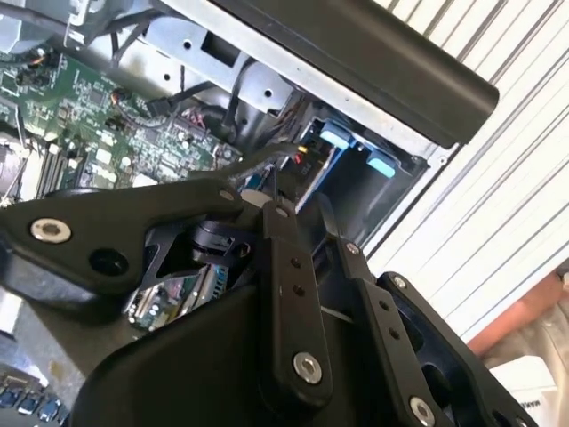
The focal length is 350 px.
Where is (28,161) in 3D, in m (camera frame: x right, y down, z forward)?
(-0.260, -0.052, 0.356)

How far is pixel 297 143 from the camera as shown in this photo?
201 mm

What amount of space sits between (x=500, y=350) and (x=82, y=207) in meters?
0.788

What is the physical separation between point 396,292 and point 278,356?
5.9cm

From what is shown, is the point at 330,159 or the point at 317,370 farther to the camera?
the point at 330,159

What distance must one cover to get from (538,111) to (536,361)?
0.411 metres

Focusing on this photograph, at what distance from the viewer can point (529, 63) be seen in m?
0.313

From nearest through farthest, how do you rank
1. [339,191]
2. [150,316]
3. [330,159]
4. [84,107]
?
[330,159] → [339,191] → [84,107] → [150,316]

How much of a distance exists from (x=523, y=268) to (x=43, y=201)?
0.483 m

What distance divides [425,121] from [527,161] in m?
0.249

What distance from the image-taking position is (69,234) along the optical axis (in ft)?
0.222

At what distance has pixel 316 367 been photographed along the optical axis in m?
0.065

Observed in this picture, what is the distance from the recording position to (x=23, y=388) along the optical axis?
0.359 meters

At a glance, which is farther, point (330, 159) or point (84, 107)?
point (84, 107)

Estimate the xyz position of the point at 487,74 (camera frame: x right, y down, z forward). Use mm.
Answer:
(188, -127, 320)

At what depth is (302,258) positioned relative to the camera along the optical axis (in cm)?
9.4

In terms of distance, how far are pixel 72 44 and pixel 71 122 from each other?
18.3 centimetres

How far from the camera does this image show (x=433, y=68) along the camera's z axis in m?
0.166

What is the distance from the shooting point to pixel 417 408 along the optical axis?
0.213 feet

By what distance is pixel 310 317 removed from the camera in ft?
0.250

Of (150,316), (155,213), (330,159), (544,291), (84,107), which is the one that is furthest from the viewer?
(544,291)

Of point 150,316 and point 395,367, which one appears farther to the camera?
point 150,316

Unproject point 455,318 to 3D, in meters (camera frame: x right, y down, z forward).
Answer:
(0.224, 0.137, 0.455)
